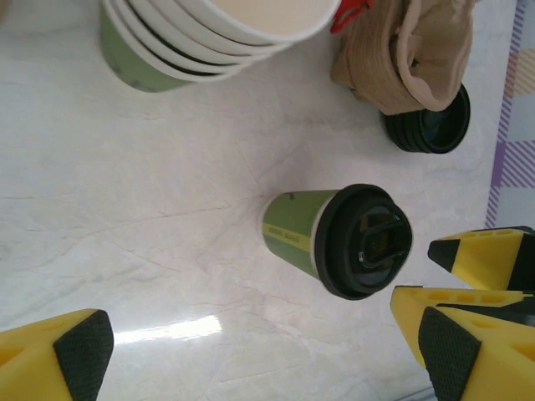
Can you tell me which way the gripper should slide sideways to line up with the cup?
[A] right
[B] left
[A]
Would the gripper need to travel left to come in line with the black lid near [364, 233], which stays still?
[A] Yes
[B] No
[B]
